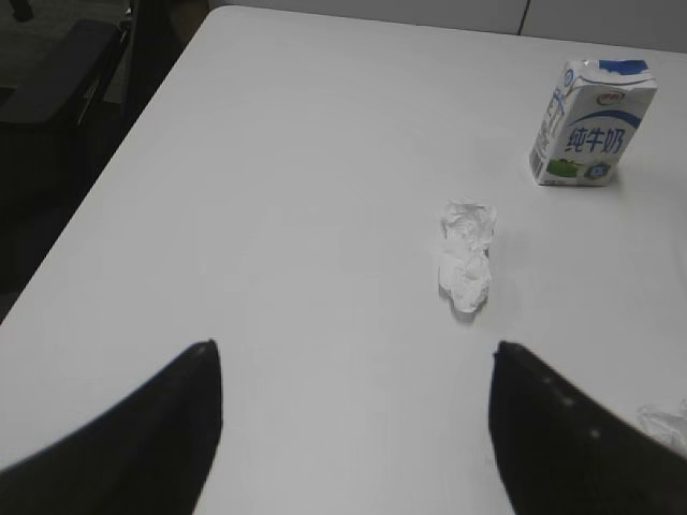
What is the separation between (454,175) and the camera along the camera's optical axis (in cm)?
49.0

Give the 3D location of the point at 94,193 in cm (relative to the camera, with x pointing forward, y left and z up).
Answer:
(47.1, 22.0, 4.1)

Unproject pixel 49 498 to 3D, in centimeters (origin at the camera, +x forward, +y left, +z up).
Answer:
(6.3, 3.5, -3.1)

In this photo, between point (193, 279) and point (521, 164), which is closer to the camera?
point (193, 279)

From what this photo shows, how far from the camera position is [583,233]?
17.52 inches

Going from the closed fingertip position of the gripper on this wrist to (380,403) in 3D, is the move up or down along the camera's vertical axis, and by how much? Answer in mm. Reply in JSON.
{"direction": "down", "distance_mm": 76}

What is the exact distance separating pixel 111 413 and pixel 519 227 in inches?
16.08

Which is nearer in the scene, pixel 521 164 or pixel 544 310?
pixel 544 310

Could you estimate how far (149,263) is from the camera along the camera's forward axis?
1.380ft

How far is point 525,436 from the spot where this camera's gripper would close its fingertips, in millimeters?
38

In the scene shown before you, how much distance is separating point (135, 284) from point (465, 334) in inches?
9.89

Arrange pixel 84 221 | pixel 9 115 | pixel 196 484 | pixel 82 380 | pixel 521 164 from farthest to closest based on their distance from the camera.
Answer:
pixel 9 115 > pixel 521 164 > pixel 84 221 > pixel 82 380 > pixel 196 484

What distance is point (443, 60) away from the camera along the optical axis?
0.614 meters

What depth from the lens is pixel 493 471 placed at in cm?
32.2

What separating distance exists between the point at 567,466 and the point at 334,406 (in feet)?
0.910

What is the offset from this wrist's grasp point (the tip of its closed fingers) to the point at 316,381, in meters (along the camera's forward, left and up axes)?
(0.237, 0.021, -0.064)

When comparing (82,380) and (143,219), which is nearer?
(82,380)

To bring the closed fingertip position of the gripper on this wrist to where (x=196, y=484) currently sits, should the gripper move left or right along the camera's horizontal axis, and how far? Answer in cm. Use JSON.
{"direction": "left", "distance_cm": 3.1}

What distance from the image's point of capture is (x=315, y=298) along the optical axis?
401 mm

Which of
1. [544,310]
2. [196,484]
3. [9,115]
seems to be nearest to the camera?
[196,484]

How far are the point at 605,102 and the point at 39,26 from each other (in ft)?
7.047

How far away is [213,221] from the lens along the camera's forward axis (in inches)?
17.73

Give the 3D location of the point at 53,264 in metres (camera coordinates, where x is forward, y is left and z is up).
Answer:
(0.420, 0.229, -0.019)

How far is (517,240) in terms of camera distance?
43.9cm

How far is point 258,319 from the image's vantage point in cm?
38.9

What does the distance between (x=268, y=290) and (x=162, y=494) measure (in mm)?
318

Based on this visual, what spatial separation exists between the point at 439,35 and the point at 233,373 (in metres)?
0.486
